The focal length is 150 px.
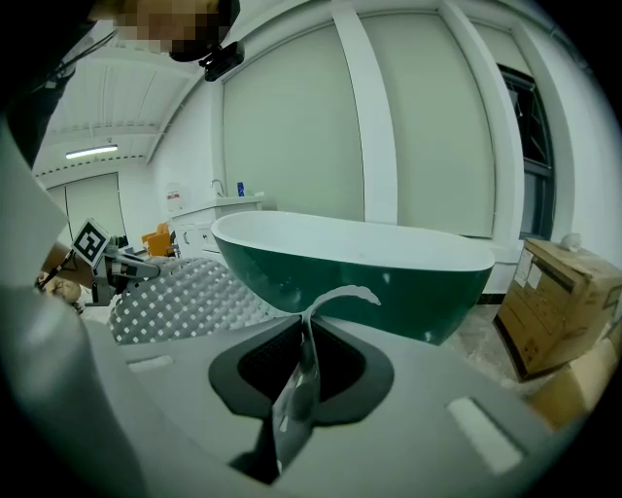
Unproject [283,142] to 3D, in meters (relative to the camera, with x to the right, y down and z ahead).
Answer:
(-0.233, -0.873, 1.100)

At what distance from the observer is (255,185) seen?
1.333 metres

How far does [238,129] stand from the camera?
123.2cm

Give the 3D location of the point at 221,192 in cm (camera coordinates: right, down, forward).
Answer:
(-94.4, -55.6, 136.8)

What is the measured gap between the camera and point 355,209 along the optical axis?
1039 mm

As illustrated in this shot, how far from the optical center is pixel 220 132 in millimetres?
1297

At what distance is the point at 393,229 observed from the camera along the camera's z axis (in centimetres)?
76.7

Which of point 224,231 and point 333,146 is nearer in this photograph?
point 224,231

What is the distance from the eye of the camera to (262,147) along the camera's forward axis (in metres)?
1.186

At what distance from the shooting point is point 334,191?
1.061 m

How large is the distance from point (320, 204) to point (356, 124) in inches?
25.73

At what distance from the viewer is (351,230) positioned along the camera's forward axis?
0.864 m

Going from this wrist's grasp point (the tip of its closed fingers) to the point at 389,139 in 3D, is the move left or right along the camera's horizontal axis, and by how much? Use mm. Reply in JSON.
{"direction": "right", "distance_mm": 463}

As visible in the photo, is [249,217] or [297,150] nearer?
[249,217]

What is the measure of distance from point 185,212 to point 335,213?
46.34 inches

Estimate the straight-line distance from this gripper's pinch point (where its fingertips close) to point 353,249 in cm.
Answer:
80.6

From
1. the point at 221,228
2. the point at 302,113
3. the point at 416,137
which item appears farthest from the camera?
the point at 302,113

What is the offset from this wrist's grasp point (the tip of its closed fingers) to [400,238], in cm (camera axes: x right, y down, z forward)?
(50.8, -8.6, 63.5)

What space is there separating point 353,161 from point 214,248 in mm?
1138

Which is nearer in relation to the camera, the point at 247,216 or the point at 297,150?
the point at 247,216

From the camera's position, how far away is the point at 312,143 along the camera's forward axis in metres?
1.014

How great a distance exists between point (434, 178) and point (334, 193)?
70.3cm

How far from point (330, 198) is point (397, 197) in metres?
0.481

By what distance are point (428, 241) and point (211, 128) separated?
2.225m

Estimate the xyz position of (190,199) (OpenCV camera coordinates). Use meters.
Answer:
(-1.656, -0.621, 1.663)

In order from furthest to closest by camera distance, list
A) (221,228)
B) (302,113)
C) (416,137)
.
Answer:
(302,113) → (416,137) → (221,228)
